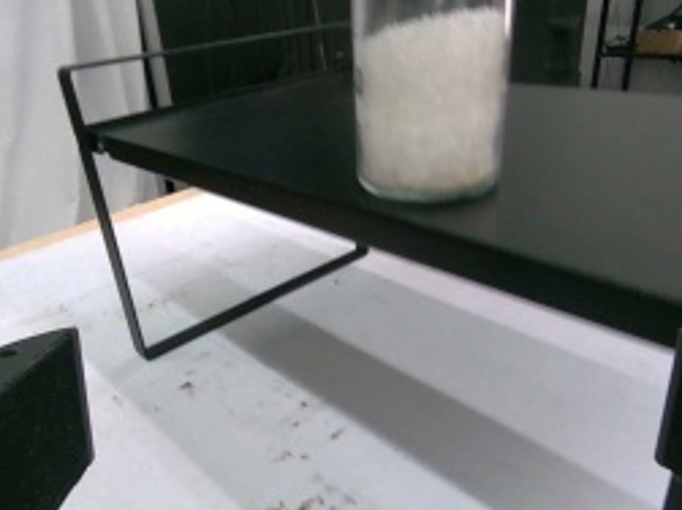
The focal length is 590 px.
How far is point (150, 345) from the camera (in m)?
0.404
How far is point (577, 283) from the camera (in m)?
0.137
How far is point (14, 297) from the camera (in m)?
0.483
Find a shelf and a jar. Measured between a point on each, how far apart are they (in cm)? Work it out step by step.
Shelf: at (612, 193), depth: about 17.8 cm
Jar: at (430, 93), depth: about 16.6 cm
Offset across the image: about 6.3 cm
Depth offset = 17.8 - 16.6 = 1.2 cm
Straight-line distance = sqrt(offset across the image^2 + depth offset^2) = sqrt(6.3^2 + 1.2^2) = 6.4 cm
